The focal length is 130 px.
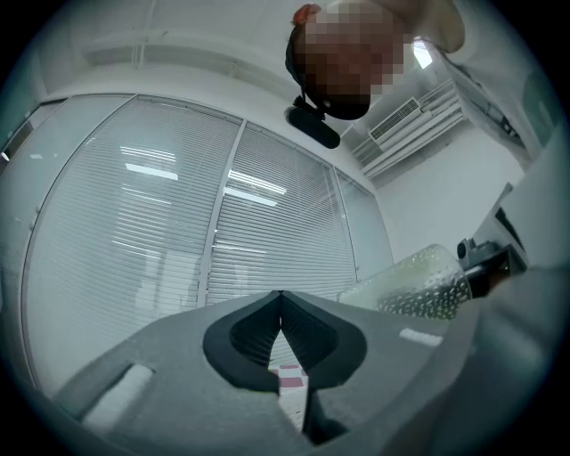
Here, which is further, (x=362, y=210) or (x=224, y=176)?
(x=362, y=210)

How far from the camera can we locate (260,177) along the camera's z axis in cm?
87.2

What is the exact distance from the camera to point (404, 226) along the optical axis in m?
1.667

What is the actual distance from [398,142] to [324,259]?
2229 mm

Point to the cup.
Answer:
[419,280]

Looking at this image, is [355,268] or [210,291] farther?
[355,268]

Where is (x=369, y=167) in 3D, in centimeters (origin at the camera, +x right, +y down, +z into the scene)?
(145.4, -102.7, 198.2)

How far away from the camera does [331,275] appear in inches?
34.79

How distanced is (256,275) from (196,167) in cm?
68.7

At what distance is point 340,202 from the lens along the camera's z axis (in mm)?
1296

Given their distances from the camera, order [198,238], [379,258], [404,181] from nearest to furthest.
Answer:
[198,238]
[379,258]
[404,181]

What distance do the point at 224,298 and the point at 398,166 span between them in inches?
122.86

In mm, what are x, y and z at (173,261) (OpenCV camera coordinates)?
(-467, 143, 460)

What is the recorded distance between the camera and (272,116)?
1.304 metres

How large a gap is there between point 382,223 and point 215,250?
2.173 m

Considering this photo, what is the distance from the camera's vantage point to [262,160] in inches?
37.21

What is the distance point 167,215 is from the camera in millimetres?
503

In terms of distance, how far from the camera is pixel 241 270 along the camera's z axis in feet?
1.986
